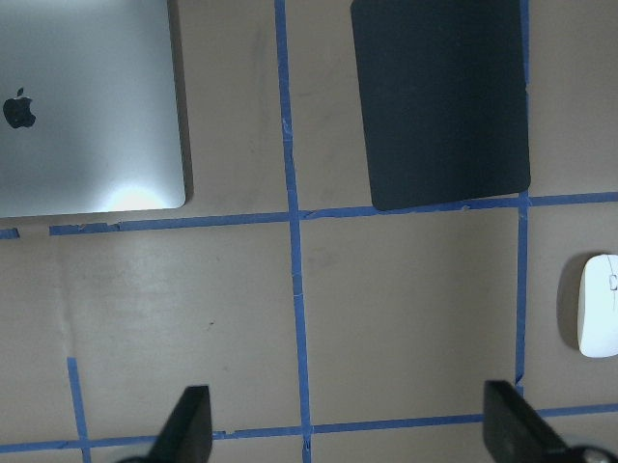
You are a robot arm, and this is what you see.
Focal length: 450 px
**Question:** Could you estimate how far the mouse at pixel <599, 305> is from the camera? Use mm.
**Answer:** 468 millimeters

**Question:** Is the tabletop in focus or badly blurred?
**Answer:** It's in focus.

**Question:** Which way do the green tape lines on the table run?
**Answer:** The tape lines are blue, not green, and they run both up-down and side to side in a grid.

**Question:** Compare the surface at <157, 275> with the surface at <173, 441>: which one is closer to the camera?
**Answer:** the surface at <173, 441>

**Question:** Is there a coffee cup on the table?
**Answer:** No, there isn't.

